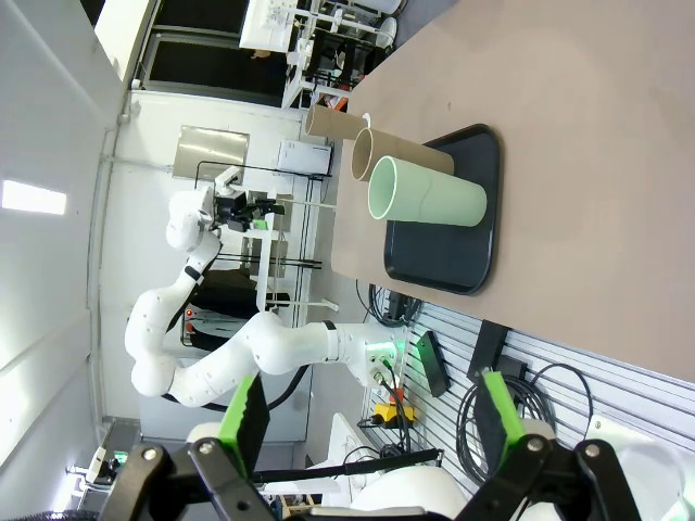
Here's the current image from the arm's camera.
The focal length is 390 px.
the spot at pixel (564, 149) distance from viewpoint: 0.41 m
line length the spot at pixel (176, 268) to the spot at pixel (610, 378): 4.38 m
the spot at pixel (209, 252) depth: 1.08 m
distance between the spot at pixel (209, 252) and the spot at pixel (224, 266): 3.32 m
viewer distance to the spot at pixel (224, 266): 4.25 m
